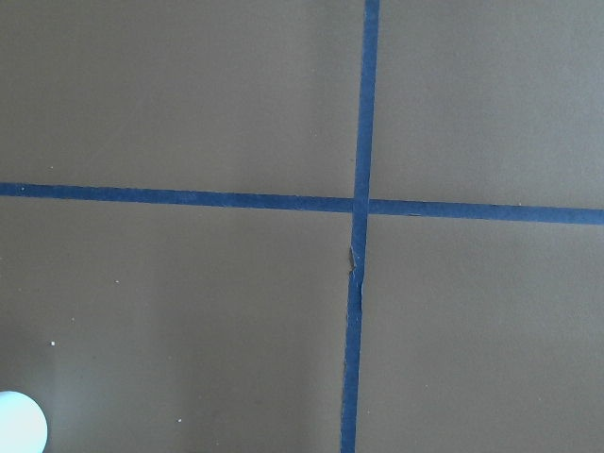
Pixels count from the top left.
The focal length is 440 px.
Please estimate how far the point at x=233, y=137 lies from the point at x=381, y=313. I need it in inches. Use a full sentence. Measured in 3D, the distance from the point at x=233, y=137 to the point at x=381, y=313 is 6.3 inches.
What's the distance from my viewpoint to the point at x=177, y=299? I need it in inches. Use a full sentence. The depth of the point at x=177, y=299 is 12.1 inches.
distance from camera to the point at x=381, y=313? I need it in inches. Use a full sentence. As far as I can tell, the point at x=381, y=313 is 11.6 inches from the camera.
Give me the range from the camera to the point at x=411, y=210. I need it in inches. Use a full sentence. Seen from the camera, the point at x=411, y=210 lies at a depth of 11.6 inches.
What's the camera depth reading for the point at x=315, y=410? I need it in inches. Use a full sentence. The image puts the point at x=315, y=410 at a depth of 11.7 inches.
